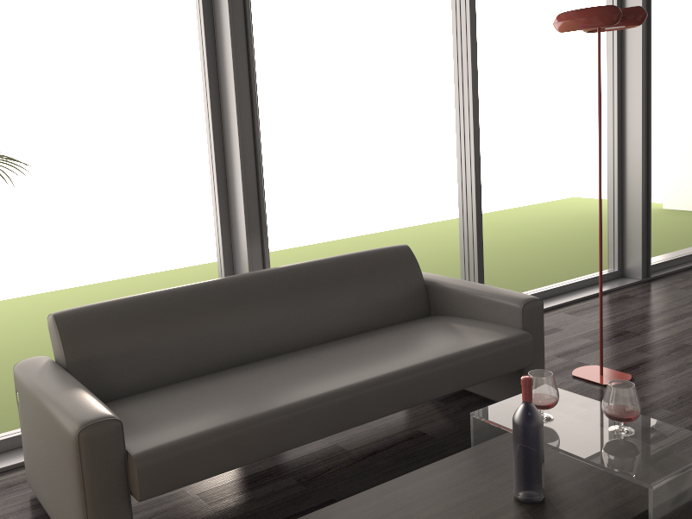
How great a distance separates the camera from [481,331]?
3.37m

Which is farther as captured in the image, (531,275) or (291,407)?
(531,275)

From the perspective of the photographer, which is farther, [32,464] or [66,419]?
[32,464]

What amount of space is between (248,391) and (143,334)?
52 centimetres

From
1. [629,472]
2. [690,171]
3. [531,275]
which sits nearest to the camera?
[629,472]

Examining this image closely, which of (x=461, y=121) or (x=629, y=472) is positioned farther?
(x=461, y=121)

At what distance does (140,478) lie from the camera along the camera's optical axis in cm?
232

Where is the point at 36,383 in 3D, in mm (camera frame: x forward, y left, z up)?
(2652, 1084, -434)

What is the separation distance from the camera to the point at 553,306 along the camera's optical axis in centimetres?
519

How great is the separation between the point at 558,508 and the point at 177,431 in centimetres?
118

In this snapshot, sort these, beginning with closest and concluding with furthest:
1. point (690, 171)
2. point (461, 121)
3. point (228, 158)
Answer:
point (228, 158), point (461, 121), point (690, 171)

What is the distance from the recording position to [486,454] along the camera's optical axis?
259cm

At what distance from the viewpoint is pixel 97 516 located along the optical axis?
232cm

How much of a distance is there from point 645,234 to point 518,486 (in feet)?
13.0

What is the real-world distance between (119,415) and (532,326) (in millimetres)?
1792

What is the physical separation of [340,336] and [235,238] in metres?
0.76

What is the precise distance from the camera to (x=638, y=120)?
554cm

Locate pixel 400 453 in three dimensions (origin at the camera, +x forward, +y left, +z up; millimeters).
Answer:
(3194, -223, -794)

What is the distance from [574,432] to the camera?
98.4 inches

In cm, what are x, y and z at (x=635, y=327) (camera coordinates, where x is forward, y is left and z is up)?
(471, -173, -40)

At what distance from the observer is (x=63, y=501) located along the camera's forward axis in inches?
97.0

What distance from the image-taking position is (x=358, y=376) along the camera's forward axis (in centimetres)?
288

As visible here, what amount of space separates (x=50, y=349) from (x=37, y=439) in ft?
7.69
